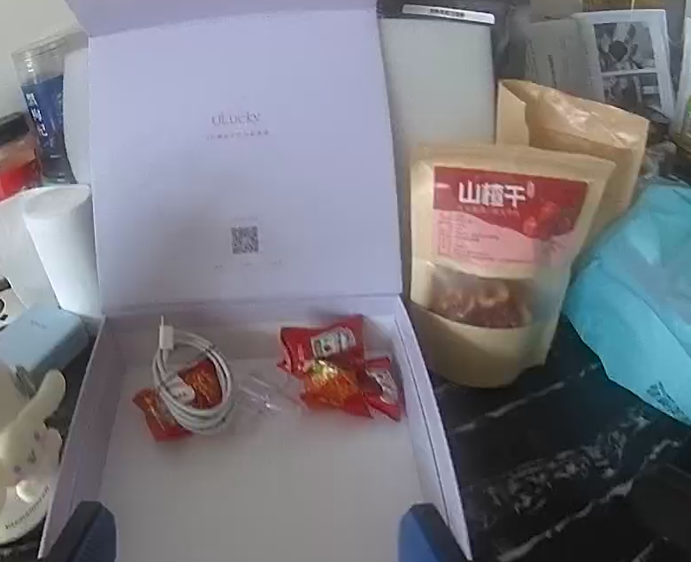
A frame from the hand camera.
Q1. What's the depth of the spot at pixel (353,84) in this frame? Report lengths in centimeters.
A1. Approx. 38.0 centimeters.

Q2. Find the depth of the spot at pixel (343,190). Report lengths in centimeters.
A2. Approx. 38.2 centimeters.

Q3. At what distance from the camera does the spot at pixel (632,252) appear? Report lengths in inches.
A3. Approx. 14.0 inches.

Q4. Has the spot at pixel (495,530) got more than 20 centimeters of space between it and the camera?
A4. Yep.

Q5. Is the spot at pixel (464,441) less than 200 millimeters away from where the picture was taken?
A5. Nope.

